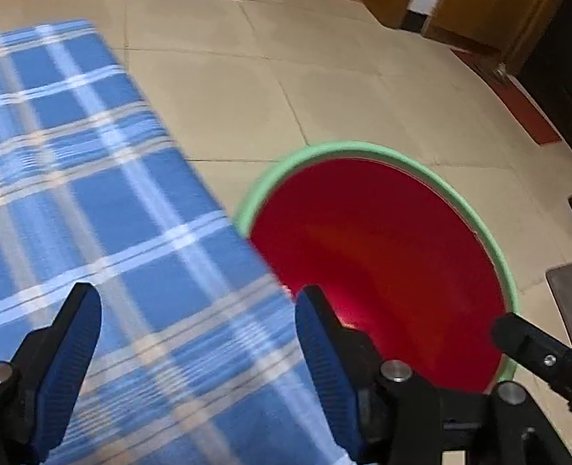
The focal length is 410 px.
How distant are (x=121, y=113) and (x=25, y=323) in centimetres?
15.9

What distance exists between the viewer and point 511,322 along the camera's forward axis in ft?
0.594

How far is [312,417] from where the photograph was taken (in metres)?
0.191

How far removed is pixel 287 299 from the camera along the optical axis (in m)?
0.224

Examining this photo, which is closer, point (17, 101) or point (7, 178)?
point (7, 178)

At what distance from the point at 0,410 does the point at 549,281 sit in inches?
61.21

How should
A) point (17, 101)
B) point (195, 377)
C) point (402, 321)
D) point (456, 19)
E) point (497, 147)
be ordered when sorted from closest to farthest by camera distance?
point (195, 377) < point (17, 101) < point (402, 321) < point (497, 147) < point (456, 19)

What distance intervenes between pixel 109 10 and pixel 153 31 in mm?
224

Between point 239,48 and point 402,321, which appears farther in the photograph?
point 239,48

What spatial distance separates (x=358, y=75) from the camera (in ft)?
5.081

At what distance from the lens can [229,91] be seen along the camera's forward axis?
121.8 cm

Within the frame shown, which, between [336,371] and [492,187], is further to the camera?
[492,187]

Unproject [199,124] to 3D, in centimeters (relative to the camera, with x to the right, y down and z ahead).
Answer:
(-23.4, -29.6, 109.0)

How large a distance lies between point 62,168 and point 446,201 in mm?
319

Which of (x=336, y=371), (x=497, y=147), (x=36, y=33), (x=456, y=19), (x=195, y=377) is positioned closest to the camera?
(x=336, y=371)

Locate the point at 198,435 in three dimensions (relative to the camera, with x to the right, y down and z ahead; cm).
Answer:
(-3.5, 9.3, 16.8)

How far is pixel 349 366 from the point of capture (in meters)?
0.088

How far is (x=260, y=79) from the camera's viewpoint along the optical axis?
1303 mm

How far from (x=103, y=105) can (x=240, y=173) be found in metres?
0.784

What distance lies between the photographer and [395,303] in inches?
18.67

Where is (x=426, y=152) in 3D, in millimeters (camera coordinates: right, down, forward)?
(509, -269, 1396)

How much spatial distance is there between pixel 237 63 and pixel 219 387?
1313mm

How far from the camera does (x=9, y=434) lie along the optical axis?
0.057 meters
